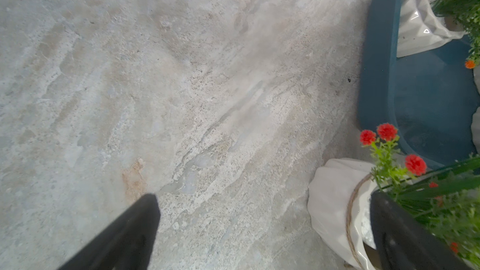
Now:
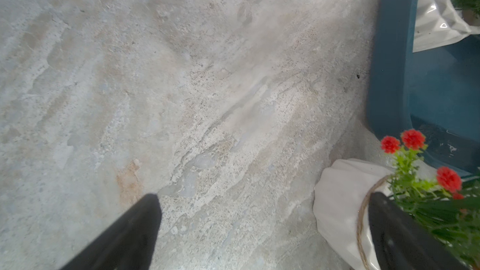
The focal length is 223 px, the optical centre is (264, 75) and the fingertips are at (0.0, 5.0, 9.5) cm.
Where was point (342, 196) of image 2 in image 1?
[333, 191]
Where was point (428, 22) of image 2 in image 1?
[412, 28]
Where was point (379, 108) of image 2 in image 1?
[368, 110]
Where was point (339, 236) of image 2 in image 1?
[331, 229]
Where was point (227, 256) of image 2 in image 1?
[225, 250]
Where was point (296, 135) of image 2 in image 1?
[291, 135]
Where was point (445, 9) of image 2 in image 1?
[426, 16]
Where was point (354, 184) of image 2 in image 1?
[344, 180]
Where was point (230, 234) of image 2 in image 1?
[228, 229]
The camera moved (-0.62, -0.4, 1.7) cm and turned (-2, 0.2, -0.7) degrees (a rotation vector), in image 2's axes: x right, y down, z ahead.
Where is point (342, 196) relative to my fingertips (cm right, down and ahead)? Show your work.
Same point in image 1: (333, 191)
Lens distortion: small
Without the rotation = (333, 191) rotated by (2, -0.2, 0.7) degrees = (330, 182)
Parallax in y = 182 - 196 = -14 px
Pixels from centre = 182 - 75 = 107 px
Depth = (focal length × move down - pixels from centre × move ahead) / parallax = (223 × (-0.4) - 107 × 1.7) / (-14) = (-89.2 - 181.9) / (-14) = -271.1 / (-14) = 19.4 cm
Right of the camera ≈ 6.8 cm
Down from the camera ≈ 9.8 cm
From the fingertips = (right, down, depth) - fingertips = (6.8, 9.8, 19.4) - (0.0, 5.0, 9.5) = (6.8, 4.8, 9.9) cm
Between the fingers? no
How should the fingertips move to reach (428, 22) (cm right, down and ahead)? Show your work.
Same point in image 1: (412, 28)
Lens distortion: small
Without the rotation = (412, 28) rotated by (2, -0.2, 0.7) degrees = (413, 22)
Parallax in x = 413 - 428 = -15 px
Pixels from centre = 413 - 264 = 149 px
Depth = (focal length × move right - pixels from centre × move ahead) / parallax = (223 × (-0.62) - 149 × 1.7) / (-15) = (-138.26 - 253.3) / (-15) = -391.56 / (-15) = 26.1 cm
Right of the camera ≈ 19.2 cm
Down from the camera ≈ -5.8 cm
From the fingertips = (right, down, depth) - fingertips = (19.2, -5.8, 26.1) - (0.0, 5.0, 9.5) = (19.2, -10.8, 16.6) cm
Between the fingers? no
